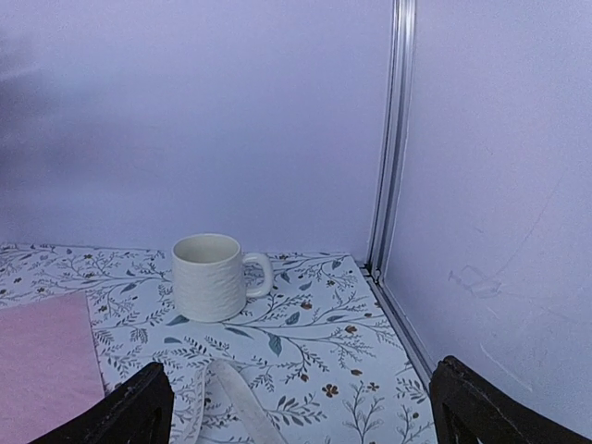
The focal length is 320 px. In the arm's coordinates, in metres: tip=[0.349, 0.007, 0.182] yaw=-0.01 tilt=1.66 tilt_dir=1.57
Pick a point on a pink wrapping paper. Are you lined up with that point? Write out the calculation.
Pink wrapping paper: pixel (50, 376)
Where the gripper would land, going straight down: below the picture
Error right in the picture ≈ -0.264 m
Error up in the picture ≈ 0.096 m
Picture right, in the arm's axes = (cos(yaw), sin(yaw)) = (cos(-0.01), sin(-0.01)) = (1.000, -0.010)
Picture up, in the arm's axes = (-sin(yaw), cos(yaw)) = (0.010, 1.000)
Move = error right × picture right + error up × picture up = -0.264 × (1.000, -0.010) + 0.096 × (0.010, 1.000) = (-0.263, 0.099) m
Goal = tip + move = (0.349, 0.007) + (-0.263, 0.099) = (0.086, 0.106) m
Length of the move = √((-0.263)² + 0.099²) = 0.281 m
Lined up (within 0.02 m)? 0.281 ≥ 0.02, so no
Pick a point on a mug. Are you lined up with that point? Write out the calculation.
Mug: pixel (210, 291)
Where the gripper would land, going straight down: below the picture
Error right in the picture ≈ -0.100 m
Error up in the picture ≈ 0.237 m
Picture right, in the arm's axes = (cos(yaw), sin(yaw)) = (cos(-0.01), sin(-0.01)) = (1.000, -0.010)
Picture up, in the arm's axes = (-sin(yaw), cos(yaw)) = (0.010, 1.000)
Move = error right × picture right + error up × picture up = -0.100 × (1.000, -0.010) + 0.237 × (0.010, 1.000) = (-0.098, 0.238) m
Goal = tip + move = (0.349, 0.007) + (-0.098, 0.238) = (0.251, 0.245) m
Length of the move = √((-0.098)² + 0.238²) = 0.257 m
Lined up (within 0.02 m)? 0.257 ≥ 0.02, so no
